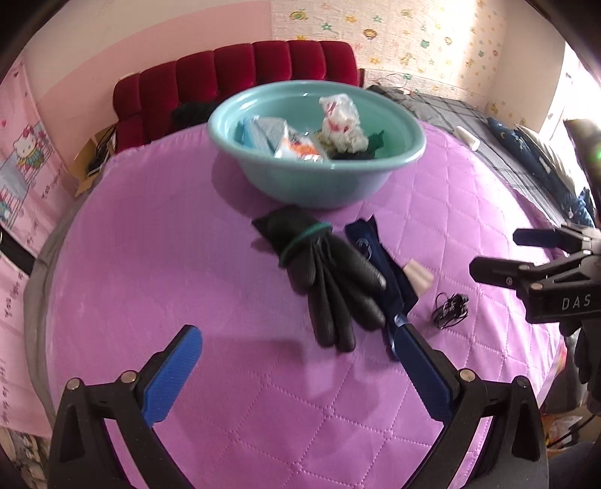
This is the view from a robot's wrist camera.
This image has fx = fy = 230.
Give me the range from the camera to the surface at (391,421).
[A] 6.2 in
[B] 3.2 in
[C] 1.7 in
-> A
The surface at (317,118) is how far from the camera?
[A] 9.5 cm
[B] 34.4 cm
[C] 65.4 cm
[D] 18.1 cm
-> B
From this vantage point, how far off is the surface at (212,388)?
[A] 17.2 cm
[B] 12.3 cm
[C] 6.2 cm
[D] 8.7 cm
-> A
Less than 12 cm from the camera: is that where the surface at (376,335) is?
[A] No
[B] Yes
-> A
